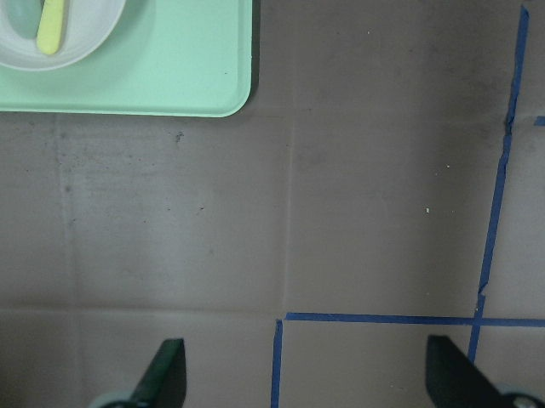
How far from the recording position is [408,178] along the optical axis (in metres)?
0.434

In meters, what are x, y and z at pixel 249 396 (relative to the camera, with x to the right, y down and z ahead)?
(-0.030, 0.241, 0.494)

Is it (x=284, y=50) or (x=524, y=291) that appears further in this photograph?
(x=524, y=291)

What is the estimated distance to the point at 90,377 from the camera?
0.491 m

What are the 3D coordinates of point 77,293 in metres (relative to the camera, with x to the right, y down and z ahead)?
(-0.232, 0.106, 0.466)

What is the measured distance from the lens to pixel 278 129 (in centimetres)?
42.3

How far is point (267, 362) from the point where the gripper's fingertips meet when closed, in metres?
0.351

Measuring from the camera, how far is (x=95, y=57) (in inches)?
16.04

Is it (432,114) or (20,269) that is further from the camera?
(20,269)

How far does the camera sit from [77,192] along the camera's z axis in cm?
44.0

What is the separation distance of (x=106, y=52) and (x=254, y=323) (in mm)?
340

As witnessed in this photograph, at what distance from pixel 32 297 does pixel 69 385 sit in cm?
12.3

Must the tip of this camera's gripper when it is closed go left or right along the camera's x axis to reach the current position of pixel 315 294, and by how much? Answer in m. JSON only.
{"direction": "right", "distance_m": 0.036}

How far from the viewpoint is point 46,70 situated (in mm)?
410

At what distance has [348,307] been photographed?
467mm

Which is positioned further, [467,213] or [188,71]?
[467,213]

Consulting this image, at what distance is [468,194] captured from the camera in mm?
437

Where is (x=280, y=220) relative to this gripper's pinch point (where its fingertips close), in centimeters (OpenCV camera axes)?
(-0.5, -3.9, 28.5)

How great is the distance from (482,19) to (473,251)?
24.8cm

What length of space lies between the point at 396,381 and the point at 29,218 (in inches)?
18.70

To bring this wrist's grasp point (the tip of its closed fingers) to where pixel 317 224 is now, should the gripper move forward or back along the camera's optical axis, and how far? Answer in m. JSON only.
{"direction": "forward", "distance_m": 0.285}

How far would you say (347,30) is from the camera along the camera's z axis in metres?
0.401

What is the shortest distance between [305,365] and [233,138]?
0.285 m

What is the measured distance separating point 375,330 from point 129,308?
0.294 metres

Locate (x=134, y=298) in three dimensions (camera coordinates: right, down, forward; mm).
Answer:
(-165, 112, 467)
